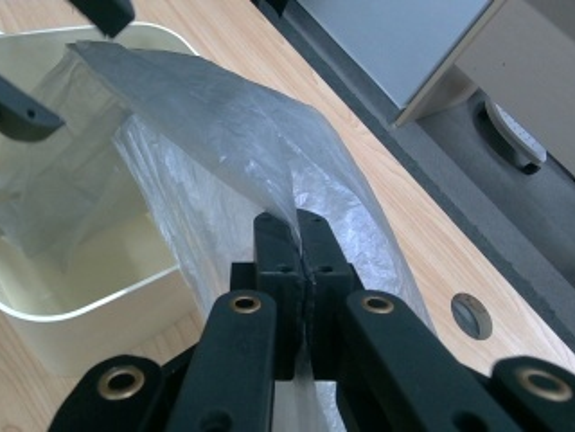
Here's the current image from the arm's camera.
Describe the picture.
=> Black gripper jaws hold a translucent plastic bag at the edge of a cream-colored bin on a light wooden table.
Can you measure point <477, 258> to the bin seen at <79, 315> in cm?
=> approximately 44.1 cm
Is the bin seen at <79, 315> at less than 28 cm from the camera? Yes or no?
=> yes
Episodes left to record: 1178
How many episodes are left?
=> 1178 episodes
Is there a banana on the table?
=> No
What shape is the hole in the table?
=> Round
